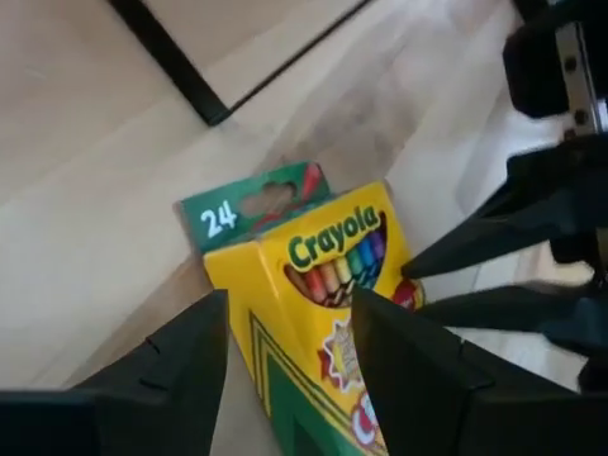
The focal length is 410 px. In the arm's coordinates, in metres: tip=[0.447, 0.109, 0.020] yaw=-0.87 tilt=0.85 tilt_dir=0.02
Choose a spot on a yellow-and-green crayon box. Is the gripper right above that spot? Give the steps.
Yellow-and-green crayon box: pixel (291, 255)
Going straight down, the gripper lands at: (273, 306)
Offset right in the picture: about 0.006 m
Offset up in the picture: about 0.015 m
Picture right, in the arm's axes = (cos(yaw), sin(yaw)) = (cos(-0.87), sin(-0.87)) = (0.645, -0.764)
Picture up, in the arm's axes = (-sin(yaw), cos(yaw)) = (0.764, 0.645)
Move = offset right * picture right + offset up * picture up = 0.006 * (0.645, -0.764) + 0.015 * (0.764, 0.645) = (0.015, 0.005) m
Target = tip + move = (0.447, 0.109) + (0.015, 0.005) = (0.462, 0.114) m
Distance to move = sqrt(0.015^2 + 0.005^2) = 0.016 m
Lined up (within 0.02 m)? 0.016 < 0.02, so yes
